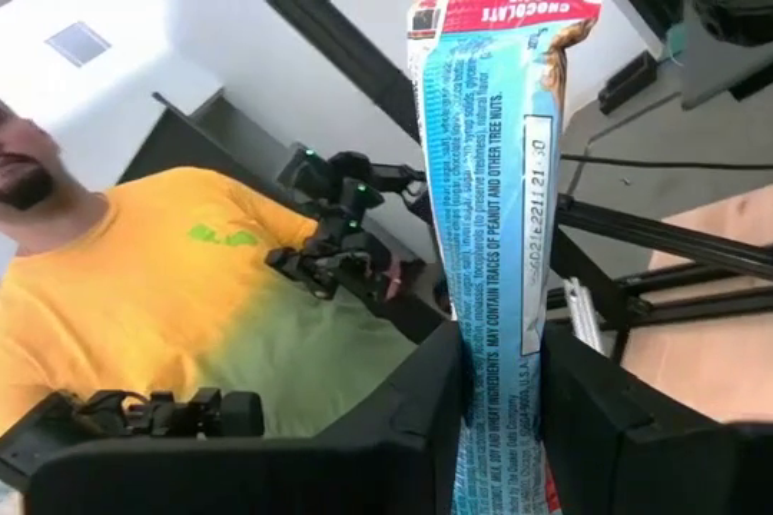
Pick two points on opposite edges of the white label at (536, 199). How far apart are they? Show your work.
Actual size ≈ 4.4 cm
Endpoints: (535, 352), (538, 116)
Size in the image = √((538 - 535)² + (352 - 116)²) = 236 px
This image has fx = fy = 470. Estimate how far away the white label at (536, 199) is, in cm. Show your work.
Depth = focal length × actual size / size in the image = 470 × 4.4 / 236 = 8.8 cm
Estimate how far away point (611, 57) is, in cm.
333.2
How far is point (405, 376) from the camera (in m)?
0.075
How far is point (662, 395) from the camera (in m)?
0.068
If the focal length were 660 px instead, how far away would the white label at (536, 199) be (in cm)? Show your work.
Depth = focal length × actual size / size in the image = 660 × 4.4 / 236 = 12.3 cm
